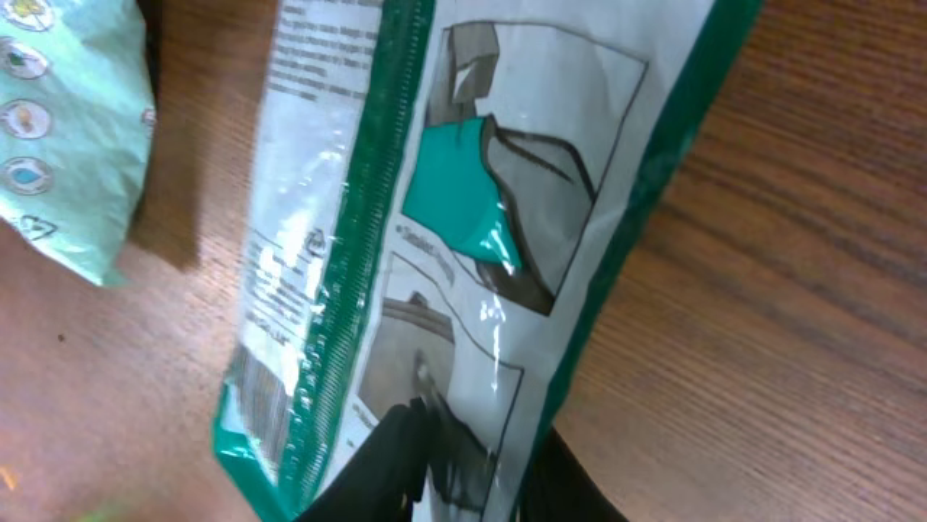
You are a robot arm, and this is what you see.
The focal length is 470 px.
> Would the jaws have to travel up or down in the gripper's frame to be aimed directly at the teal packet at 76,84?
up
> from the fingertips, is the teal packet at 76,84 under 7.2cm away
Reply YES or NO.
NO
